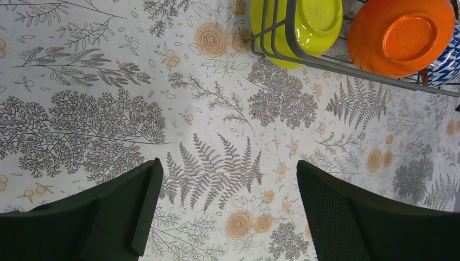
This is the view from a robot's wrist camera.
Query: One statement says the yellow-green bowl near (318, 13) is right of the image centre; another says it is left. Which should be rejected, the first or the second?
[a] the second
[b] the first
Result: a
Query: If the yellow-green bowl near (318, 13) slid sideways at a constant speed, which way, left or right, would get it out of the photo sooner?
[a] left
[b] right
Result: b
